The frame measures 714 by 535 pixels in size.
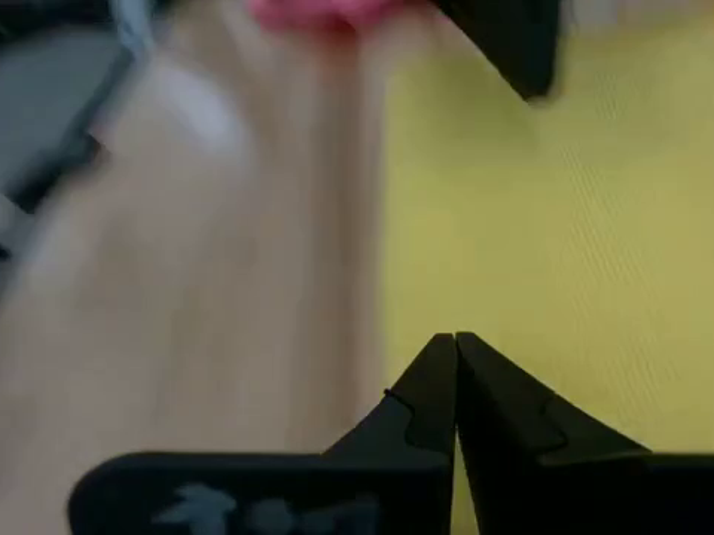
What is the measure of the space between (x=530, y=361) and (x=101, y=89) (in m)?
0.360

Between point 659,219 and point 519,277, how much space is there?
5.0cm

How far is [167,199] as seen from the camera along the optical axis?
249 millimetres

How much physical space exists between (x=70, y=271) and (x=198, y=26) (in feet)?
0.811

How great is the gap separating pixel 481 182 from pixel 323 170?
7.6 centimetres

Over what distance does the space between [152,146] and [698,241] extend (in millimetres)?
274

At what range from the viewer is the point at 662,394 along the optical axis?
117 mm

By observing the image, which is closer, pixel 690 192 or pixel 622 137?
pixel 690 192

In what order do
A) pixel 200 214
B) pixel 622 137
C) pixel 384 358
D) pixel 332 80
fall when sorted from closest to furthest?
pixel 384 358, pixel 622 137, pixel 200 214, pixel 332 80

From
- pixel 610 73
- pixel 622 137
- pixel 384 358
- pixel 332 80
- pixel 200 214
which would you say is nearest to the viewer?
pixel 384 358

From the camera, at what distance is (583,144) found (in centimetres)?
17.7

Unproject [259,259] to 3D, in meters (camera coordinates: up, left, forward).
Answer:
(0.003, 0.039, 0.200)

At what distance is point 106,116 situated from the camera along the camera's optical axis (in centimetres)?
33.4

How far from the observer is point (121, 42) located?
41.1 centimetres

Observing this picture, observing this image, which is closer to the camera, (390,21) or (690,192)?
(690,192)

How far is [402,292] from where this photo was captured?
166mm

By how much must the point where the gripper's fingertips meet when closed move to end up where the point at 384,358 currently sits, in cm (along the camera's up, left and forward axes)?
(-1.0, 1.2, 4.4)

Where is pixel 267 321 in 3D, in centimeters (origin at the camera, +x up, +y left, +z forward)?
(-2.0, 3.2, 17.9)

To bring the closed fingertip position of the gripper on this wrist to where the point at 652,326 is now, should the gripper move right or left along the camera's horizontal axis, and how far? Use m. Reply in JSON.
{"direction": "right", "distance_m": 0.062}

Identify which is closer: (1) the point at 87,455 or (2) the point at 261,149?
(1) the point at 87,455

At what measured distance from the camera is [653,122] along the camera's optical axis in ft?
0.571

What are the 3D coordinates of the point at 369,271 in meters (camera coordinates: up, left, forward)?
(-0.001, -0.005, 0.177)

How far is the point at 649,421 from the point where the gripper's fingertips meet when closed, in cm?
5.6

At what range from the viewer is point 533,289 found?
148 millimetres

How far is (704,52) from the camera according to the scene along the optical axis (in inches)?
7.43

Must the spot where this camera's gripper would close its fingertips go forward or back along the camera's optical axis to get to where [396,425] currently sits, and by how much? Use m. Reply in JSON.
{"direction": "back", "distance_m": 0.044}

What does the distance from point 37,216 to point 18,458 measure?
5.82 inches
